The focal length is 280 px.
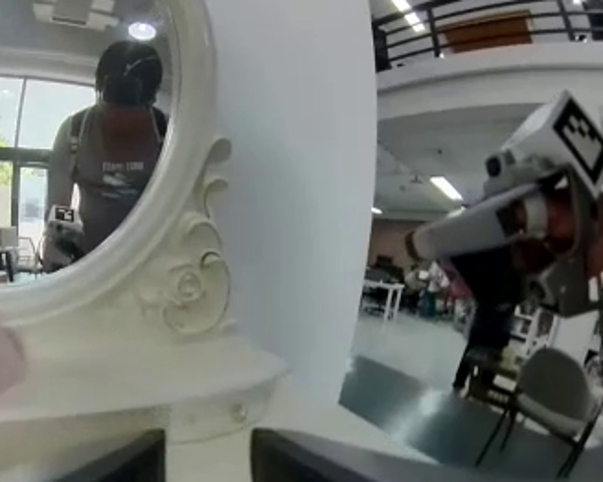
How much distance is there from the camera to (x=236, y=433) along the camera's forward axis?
314 millimetres

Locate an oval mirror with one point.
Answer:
(22, 118)

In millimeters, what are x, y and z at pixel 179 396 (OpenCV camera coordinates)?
(-121, 164, 242)

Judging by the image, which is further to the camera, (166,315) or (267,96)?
(267,96)

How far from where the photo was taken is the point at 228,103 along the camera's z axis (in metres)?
0.447

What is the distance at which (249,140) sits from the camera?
0.487 metres

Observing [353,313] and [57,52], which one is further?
[353,313]

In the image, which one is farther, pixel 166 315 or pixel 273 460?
pixel 166 315

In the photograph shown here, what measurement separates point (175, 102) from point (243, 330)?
410 millimetres

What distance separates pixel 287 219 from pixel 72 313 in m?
0.436

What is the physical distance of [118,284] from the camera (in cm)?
29.6

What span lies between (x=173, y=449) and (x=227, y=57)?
1.976 feet

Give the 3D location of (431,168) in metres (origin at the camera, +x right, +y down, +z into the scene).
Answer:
(1.993, -1.119, 4.419)

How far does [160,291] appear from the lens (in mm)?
341

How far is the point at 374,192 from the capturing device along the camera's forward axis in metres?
0.944

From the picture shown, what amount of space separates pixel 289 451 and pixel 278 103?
0.586 m

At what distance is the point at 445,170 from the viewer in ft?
14.515

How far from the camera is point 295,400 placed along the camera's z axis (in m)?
0.439
